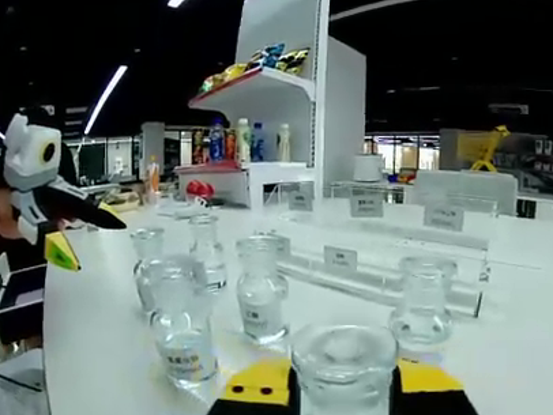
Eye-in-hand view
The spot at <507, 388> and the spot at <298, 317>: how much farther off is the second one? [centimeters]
15.7 cm
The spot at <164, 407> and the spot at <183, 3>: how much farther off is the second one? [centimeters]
208.0 cm
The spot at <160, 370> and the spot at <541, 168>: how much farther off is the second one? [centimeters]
335.0 cm
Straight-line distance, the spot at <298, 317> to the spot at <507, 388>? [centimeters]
20.8 cm
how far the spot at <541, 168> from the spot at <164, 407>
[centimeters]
597.2 cm
